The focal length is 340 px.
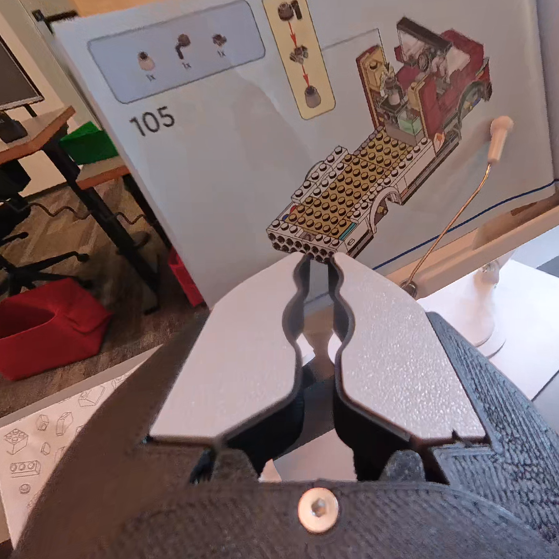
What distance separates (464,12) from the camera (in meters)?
0.134

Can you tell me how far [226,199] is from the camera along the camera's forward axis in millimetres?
133

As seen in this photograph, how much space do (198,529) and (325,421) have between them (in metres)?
0.260

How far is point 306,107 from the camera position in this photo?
0.429 feet

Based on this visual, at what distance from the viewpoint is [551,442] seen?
0.188 ft

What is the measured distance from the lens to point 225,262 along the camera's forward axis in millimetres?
140

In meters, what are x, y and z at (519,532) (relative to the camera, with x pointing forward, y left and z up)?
(0.044, -0.034, -0.036)

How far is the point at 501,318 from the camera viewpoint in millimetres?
294

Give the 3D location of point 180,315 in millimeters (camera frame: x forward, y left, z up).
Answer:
(1710, 467, -178)

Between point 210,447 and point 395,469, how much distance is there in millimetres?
34

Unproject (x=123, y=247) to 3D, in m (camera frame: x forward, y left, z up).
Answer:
(1.832, 0.775, 0.162)

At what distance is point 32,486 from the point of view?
0.873 ft

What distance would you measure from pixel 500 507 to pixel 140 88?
0.140 m

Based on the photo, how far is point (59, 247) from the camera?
2.822 meters

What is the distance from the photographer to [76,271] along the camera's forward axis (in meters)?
2.407
